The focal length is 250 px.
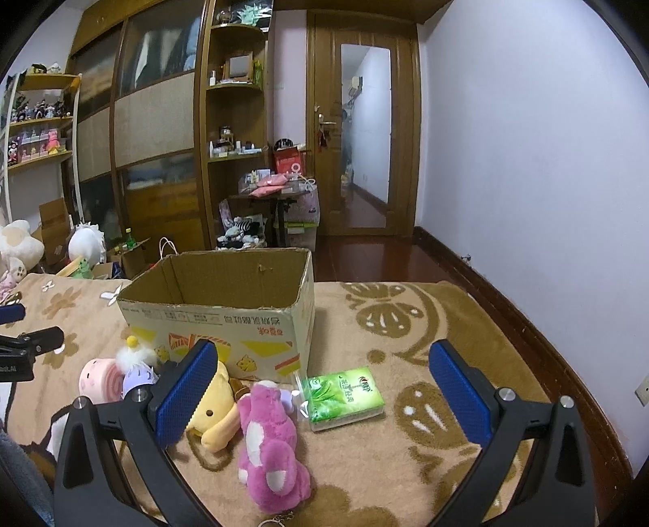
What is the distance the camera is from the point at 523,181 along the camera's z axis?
2.753 feet

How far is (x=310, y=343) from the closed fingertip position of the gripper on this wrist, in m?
0.198

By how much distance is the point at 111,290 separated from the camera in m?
0.461

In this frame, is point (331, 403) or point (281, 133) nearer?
point (331, 403)

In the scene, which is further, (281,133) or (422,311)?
(281,133)

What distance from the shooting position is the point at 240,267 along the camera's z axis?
36.5 centimetres

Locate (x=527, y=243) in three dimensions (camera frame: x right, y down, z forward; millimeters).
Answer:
(943, -119, 864)

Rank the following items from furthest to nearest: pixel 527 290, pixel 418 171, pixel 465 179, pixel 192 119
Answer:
1. pixel 418 171
2. pixel 465 179
3. pixel 192 119
4. pixel 527 290

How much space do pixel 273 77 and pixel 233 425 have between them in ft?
6.622

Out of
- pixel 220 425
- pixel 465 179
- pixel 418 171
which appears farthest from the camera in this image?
pixel 418 171

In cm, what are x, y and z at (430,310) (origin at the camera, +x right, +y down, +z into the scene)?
(18.8, 7.2, 40.9)

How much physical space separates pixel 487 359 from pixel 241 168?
1.573 m

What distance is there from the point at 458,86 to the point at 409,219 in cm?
121.6

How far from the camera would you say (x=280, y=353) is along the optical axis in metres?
0.249

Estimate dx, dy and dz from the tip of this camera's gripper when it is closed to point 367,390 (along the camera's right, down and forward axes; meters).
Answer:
(0.043, 0.085, 0.097)

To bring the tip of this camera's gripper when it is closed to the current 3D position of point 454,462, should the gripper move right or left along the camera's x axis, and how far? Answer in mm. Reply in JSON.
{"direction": "right", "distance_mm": 128}

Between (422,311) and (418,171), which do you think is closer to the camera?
(422,311)

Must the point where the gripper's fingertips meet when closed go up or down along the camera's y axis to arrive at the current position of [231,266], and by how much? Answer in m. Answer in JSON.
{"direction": "up", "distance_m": 0.041}

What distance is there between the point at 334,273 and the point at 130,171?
1558mm

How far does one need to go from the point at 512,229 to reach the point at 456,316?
0.945 metres

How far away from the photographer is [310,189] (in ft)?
4.741

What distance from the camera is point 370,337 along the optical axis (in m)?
0.342

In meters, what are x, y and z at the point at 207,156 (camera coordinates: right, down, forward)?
(-0.644, -0.628, 1.185)

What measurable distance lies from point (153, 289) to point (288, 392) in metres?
0.262

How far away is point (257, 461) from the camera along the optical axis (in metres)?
0.148

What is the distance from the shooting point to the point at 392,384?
0.863 feet

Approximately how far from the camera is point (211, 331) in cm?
24.0
